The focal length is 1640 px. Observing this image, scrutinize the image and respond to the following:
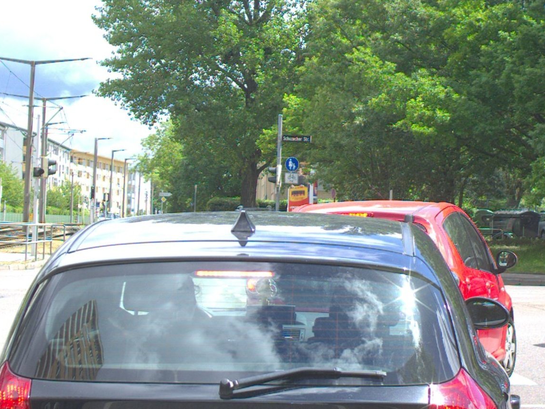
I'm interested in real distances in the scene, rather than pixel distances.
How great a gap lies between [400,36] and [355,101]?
419cm

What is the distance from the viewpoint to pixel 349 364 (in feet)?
15.3

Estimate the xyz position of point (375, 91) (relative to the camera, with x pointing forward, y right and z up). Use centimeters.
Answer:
(5065, 318, 347)

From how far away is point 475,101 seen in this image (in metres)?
43.7

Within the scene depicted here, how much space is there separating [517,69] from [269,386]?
132 ft

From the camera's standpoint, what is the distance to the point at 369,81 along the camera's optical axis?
167 feet

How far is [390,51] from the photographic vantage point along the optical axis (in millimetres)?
51853

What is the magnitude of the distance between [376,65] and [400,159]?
6606 mm

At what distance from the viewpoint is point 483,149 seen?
50.2m

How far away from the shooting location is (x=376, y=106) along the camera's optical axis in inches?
1845

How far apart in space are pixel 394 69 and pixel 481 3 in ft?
11.9

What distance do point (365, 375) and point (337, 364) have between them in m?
0.24

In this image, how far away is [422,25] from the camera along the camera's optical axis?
48359 millimetres

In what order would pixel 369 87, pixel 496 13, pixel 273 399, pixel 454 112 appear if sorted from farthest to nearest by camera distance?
pixel 369 87 > pixel 496 13 > pixel 454 112 > pixel 273 399

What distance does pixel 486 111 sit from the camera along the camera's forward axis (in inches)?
1712

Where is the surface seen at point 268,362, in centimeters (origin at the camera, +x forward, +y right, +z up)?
(472, -1, -45)

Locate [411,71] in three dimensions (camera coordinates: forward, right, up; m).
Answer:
(50.85, 4.30, 4.09)

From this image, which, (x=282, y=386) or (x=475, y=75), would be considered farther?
(x=475, y=75)

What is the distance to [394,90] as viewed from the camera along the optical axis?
1782 inches

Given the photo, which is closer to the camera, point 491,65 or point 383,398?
point 383,398

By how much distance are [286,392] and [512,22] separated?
143 feet

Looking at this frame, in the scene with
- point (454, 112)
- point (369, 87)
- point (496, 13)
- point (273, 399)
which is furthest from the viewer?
point (369, 87)

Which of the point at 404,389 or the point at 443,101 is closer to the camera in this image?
the point at 404,389
